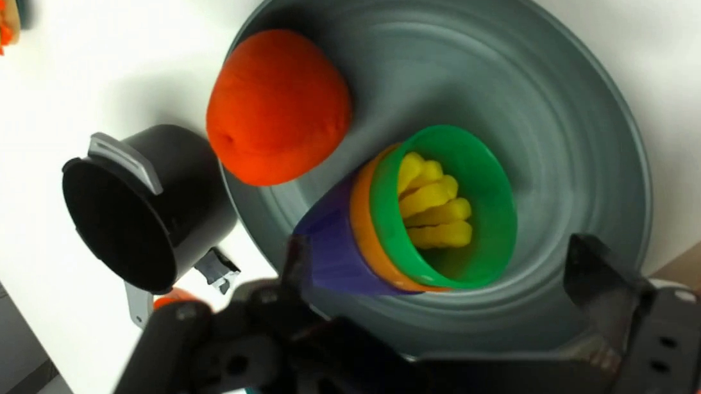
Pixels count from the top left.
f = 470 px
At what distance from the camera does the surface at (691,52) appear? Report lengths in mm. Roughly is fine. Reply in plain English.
The image puts the surface at (691,52) at a depth of 198 mm.

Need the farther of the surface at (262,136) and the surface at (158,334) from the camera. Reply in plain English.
Of the surface at (262,136) and the surface at (158,334), the one with the larger depth is the surface at (262,136).

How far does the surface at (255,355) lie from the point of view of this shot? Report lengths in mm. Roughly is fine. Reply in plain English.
The depth of the surface at (255,355) is 114 mm.

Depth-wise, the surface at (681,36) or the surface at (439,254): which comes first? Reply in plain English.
From the camera's viewpoint, the closer of the surface at (681,36) and the surface at (439,254) is the surface at (681,36).

